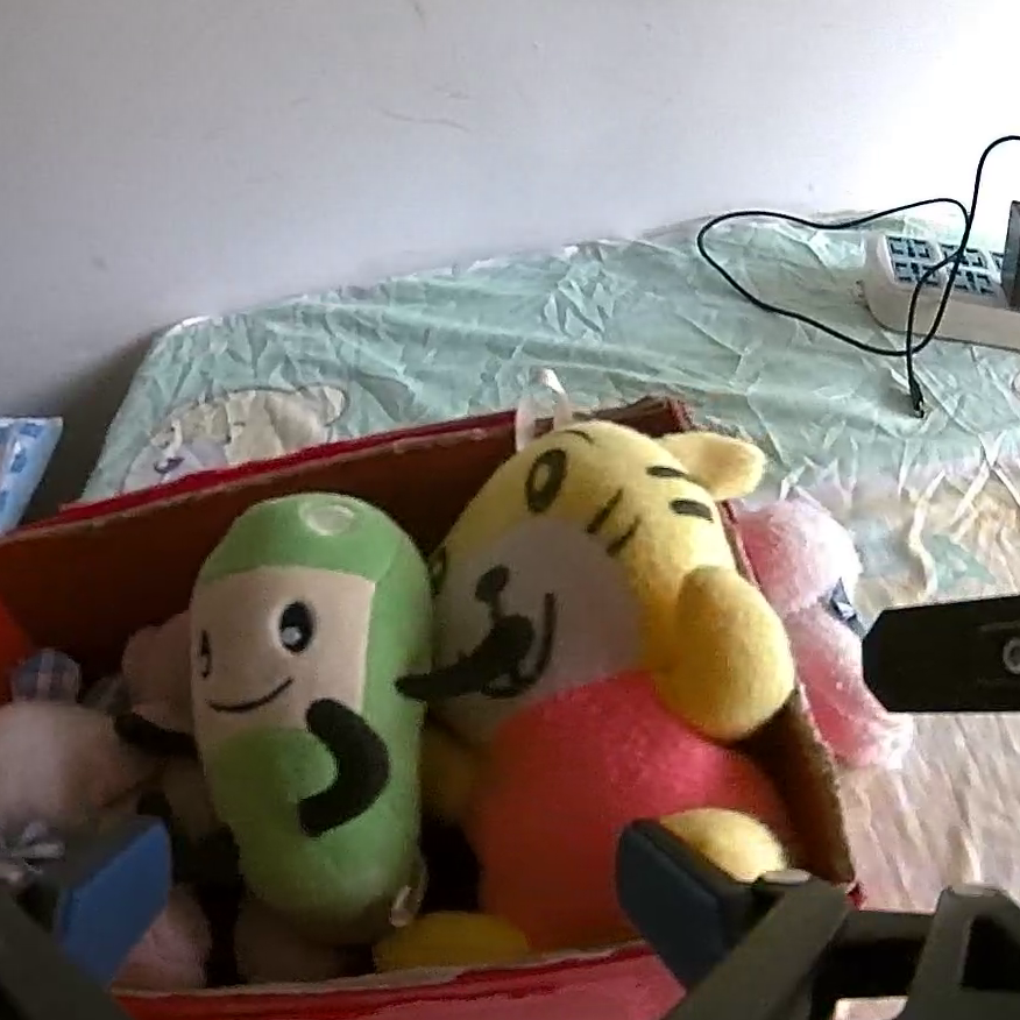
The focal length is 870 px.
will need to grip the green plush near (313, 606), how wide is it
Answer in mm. 65mm
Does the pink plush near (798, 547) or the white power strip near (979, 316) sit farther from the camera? The white power strip
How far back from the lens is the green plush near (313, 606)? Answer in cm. 23.6cm
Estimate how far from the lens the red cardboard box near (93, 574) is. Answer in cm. 33.6cm
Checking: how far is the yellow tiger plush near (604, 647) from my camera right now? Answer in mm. 221mm
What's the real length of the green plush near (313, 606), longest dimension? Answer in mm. 128mm
